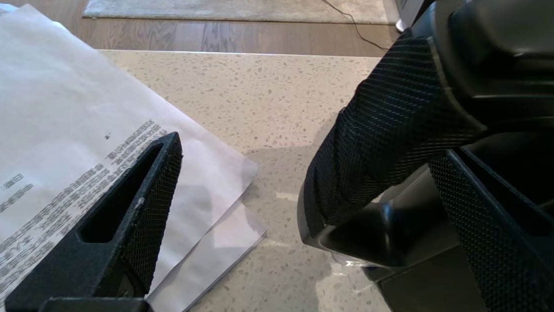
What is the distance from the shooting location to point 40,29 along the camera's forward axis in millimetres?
292

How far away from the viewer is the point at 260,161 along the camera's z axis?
0.821ft

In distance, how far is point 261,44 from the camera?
1.591 m

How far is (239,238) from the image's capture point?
216mm

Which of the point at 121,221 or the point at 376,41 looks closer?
the point at 121,221

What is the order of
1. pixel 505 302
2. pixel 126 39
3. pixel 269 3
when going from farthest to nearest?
1. pixel 269 3
2. pixel 126 39
3. pixel 505 302

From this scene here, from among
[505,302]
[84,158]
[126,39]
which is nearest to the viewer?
[505,302]

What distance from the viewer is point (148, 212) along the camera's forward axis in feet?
0.307

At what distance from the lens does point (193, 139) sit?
250 mm

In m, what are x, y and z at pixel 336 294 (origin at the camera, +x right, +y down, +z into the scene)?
(0.038, 0.088, 0.204)

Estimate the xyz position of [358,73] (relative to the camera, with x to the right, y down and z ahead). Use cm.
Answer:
(7.6, -7.8, 30.1)

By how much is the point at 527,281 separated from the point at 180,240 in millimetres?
184

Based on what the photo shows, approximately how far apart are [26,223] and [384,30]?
1.767 meters

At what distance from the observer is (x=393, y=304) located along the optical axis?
0.200m

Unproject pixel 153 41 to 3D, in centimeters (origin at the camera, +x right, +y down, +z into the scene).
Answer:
(-60.9, -56.2, 156.5)

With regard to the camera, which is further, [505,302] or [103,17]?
[103,17]

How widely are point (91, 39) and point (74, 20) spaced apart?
19.1 centimetres

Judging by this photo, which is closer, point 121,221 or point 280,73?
point 121,221

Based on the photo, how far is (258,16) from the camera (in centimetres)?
169.2

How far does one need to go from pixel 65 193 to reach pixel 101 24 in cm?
171.7

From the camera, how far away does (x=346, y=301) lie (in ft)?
0.664

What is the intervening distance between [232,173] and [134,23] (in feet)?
5.580

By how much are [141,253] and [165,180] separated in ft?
0.095
